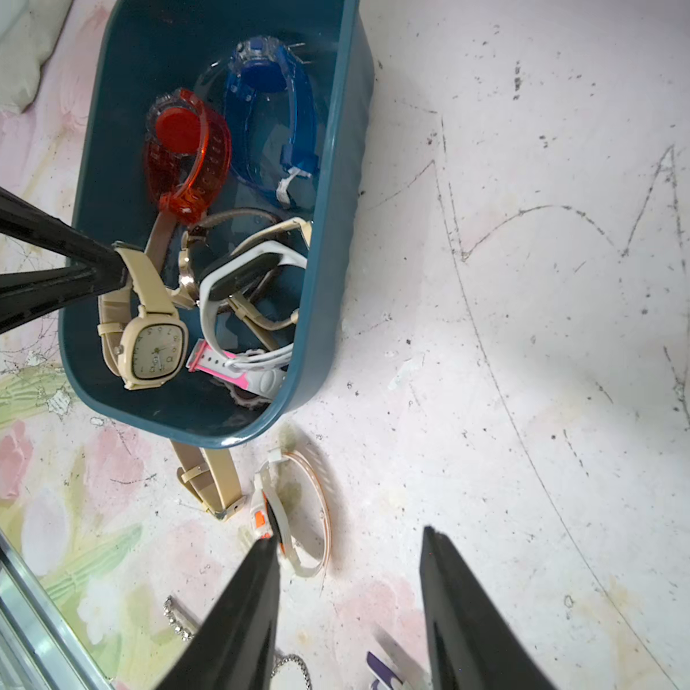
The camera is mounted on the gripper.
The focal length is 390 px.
Query: Seen from the camera, does reaching the cream square watch near x=151, y=349 from its left put the hand between the blue watch near x=260, y=64 and the cream square watch near x=151, y=349?
Result: no
Query: Which has less clearance from the photo's top edge, the white rubber watch near x=206, y=294 or the translucent red watch near x=183, y=127?
Result: the translucent red watch
Query: Which side of the photo, top or bottom, should a crop start from so that the white rubber watch near x=206, y=294 disappears before the translucent red watch near x=183, y=127?
Result: bottom
